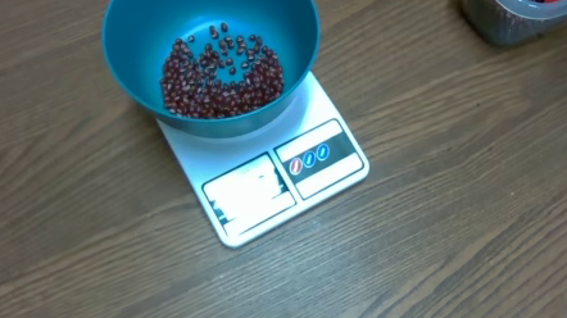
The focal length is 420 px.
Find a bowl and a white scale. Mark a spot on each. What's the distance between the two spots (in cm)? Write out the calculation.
Bowl: at (163, 9), depth ~ 36.7 cm
White scale: at (263, 175), depth ~ 37.5 cm
Difference across the image ~ 17.1 cm
Depth difference = 37.5 - 36.7 = 0.8 cm
Distance = sqrt(difference across the image**2 + depth difference**2) = sqrt(17.1**2 + 0.8**2) = 17.1 cm
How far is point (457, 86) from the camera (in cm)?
43.6
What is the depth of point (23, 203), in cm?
37.6
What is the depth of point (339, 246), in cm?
37.8
